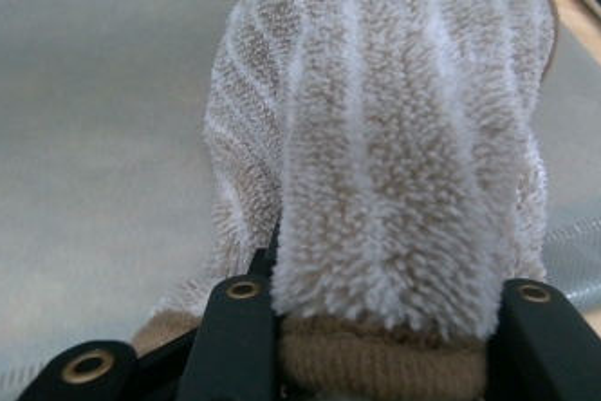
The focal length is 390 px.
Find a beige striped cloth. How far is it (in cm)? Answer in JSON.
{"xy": [385, 181], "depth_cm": 7.4}
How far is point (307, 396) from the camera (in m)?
0.07
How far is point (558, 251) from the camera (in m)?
0.12
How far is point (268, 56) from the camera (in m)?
0.10
